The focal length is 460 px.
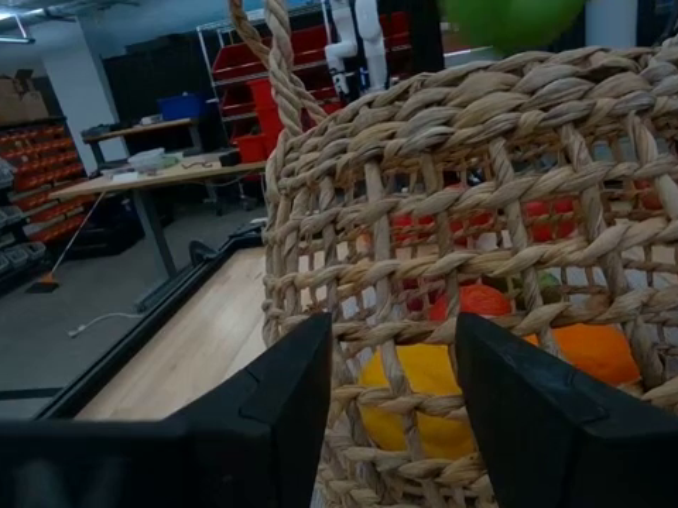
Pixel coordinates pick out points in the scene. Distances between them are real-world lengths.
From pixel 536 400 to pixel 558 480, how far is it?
11 millimetres

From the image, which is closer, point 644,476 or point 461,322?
point 644,476

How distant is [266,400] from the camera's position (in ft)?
0.215

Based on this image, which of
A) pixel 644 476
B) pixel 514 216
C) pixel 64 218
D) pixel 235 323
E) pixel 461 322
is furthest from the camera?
pixel 64 218

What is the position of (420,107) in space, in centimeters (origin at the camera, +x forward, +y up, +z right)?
(15.9, 5.1, 2.9)

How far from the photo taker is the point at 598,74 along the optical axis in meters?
0.138

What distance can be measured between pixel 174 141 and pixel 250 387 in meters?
4.452

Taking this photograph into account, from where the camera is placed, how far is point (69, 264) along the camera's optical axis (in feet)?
13.312

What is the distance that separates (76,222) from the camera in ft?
13.523

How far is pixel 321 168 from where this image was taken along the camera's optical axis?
0.569ft

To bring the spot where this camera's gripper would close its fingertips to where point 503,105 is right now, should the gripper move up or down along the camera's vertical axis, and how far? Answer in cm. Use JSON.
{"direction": "up", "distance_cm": 6.5}

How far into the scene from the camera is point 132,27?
458.8 cm

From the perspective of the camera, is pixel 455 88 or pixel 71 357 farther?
pixel 71 357

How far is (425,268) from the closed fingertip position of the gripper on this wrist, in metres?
0.043

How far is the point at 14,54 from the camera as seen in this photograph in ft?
15.123

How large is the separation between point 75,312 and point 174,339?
9.581 feet

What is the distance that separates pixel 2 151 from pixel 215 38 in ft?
6.835

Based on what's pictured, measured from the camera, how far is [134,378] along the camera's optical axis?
465 millimetres

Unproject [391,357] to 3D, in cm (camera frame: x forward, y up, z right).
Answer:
(15.1, -3.4, 1.8)

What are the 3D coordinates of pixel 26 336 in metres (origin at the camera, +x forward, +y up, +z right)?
(2.809, -0.497, -1.875)

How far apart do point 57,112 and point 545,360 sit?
18.468 feet

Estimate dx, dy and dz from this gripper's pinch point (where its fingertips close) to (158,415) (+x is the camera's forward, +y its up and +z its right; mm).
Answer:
(305, -125, -176)

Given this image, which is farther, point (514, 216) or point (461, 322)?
point (514, 216)

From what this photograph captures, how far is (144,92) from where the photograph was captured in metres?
4.597

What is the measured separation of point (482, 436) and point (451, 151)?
0.238 feet

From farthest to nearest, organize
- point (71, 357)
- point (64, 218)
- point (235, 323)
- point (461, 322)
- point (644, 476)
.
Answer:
point (64, 218) > point (71, 357) > point (235, 323) > point (461, 322) > point (644, 476)

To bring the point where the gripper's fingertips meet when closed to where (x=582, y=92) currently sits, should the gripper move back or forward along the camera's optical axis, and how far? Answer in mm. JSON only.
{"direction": "forward", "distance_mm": 25}
